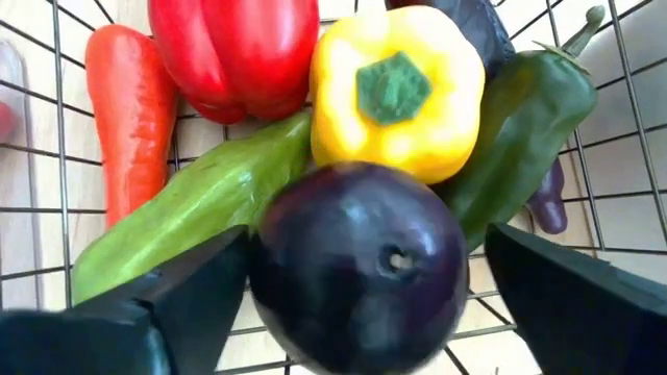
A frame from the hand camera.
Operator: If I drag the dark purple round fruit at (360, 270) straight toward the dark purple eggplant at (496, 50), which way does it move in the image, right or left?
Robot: Right.
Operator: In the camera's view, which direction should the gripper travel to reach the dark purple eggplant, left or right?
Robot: Right.
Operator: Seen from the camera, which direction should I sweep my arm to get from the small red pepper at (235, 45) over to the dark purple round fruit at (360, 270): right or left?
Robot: Right.
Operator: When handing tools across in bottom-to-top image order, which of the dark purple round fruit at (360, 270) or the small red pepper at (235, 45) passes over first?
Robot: The dark purple round fruit.
